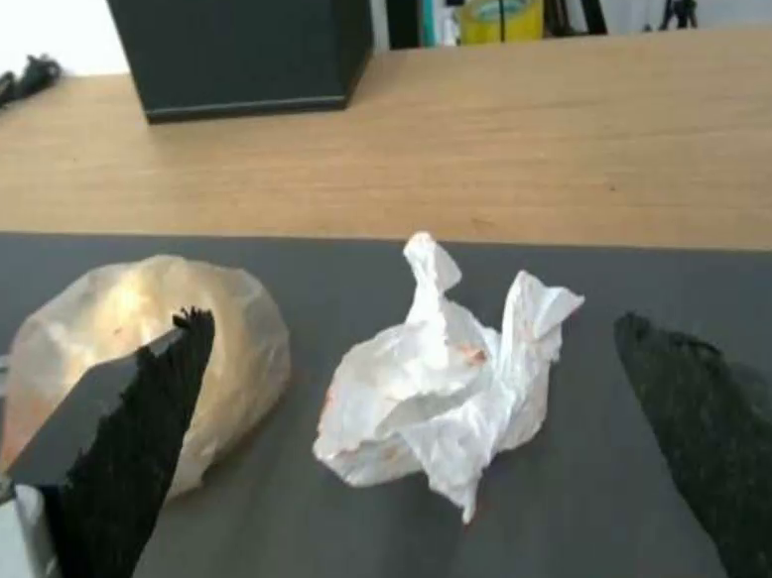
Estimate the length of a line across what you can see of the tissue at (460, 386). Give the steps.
Real size ≈ 7.6 cm
Edges: (356, 346), (543, 419)
Size in pixels = √((543 − 356)² + (419 − 346)²) = 201 px
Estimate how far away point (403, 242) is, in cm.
27.4
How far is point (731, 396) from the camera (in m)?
0.09
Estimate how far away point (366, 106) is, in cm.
41.5
